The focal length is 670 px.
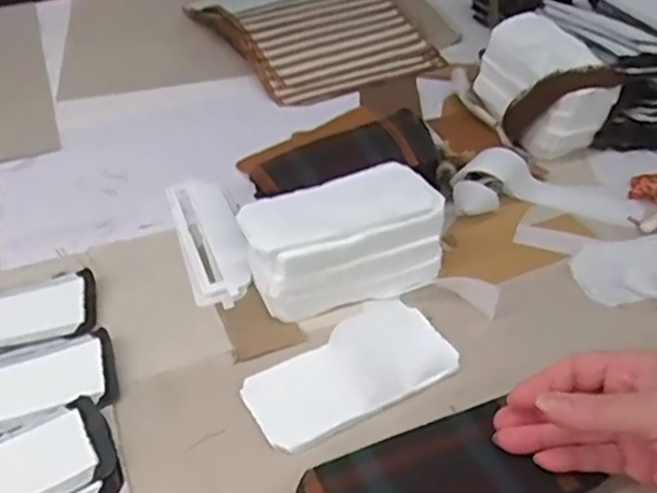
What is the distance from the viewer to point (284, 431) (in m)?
0.432

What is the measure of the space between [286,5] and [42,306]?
2.150ft

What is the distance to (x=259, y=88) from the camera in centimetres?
85.5

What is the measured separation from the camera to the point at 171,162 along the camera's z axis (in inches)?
28.19

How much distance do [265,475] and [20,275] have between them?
0.309 m

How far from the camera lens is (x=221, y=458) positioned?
42.1cm

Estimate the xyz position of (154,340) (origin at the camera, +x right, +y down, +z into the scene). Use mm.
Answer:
(-133, 72, 512)

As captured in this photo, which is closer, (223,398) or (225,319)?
(223,398)

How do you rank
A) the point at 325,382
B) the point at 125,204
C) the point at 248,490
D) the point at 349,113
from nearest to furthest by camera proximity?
the point at 248,490, the point at 325,382, the point at 125,204, the point at 349,113

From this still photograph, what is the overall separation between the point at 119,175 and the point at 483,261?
15.23 inches

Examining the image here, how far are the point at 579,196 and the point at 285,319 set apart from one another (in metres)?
0.334

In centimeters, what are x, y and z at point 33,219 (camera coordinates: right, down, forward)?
(-29.0, -2.7, 65.6)

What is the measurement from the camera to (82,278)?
0.556 meters

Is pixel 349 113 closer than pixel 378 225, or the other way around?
pixel 378 225

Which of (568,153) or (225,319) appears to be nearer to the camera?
(225,319)

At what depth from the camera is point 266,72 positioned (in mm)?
851

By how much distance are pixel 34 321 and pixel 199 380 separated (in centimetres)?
15.2

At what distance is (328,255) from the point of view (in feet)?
1.642

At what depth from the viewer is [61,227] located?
645 mm

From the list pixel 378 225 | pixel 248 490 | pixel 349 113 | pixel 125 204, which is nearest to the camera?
pixel 248 490

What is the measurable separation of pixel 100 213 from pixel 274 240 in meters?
0.247

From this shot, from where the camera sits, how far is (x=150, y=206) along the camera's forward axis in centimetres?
65.6

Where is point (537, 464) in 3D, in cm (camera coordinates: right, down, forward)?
(12.0, 12.5, 38.4)
